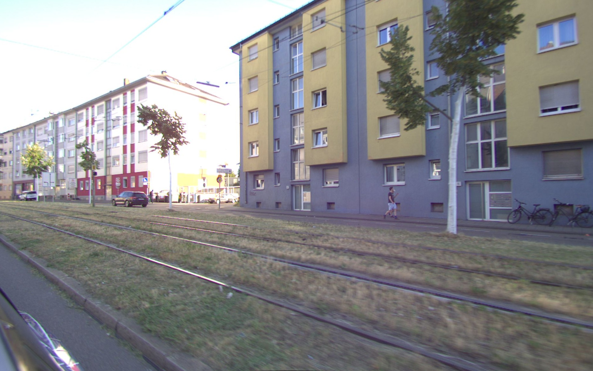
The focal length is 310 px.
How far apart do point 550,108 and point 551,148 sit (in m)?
1.70

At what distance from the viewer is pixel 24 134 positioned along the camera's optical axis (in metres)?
68.4

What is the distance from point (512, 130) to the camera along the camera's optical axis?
562 inches

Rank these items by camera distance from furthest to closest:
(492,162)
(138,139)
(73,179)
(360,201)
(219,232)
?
(73,179), (138,139), (360,201), (492,162), (219,232)

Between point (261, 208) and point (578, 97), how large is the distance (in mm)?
21098

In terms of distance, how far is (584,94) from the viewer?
12.8 metres

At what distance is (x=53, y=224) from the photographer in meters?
11.6

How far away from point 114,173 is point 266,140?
3163cm

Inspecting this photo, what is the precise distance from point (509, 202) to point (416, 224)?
4.38 m

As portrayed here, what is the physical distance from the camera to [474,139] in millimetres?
16097

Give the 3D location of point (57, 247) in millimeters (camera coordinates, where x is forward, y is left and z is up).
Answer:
(7170, 5460, -1418)

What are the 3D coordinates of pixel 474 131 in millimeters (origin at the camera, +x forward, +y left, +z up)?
(16092, -9529, 2663)

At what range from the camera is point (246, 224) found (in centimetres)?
1243

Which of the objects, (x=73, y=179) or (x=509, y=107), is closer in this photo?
(x=509, y=107)

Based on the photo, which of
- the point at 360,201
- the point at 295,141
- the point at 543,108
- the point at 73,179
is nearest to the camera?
the point at 543,108

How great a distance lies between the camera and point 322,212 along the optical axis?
2230 cm

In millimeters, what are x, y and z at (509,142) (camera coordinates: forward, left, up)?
(14998, -10575, 1967)

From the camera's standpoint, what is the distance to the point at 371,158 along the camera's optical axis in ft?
62.8

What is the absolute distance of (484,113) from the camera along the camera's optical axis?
51.8ft

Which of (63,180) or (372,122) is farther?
(63,180)

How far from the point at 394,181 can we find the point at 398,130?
224 inches

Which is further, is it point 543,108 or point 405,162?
point 405,162

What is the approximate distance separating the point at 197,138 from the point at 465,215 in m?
39.5
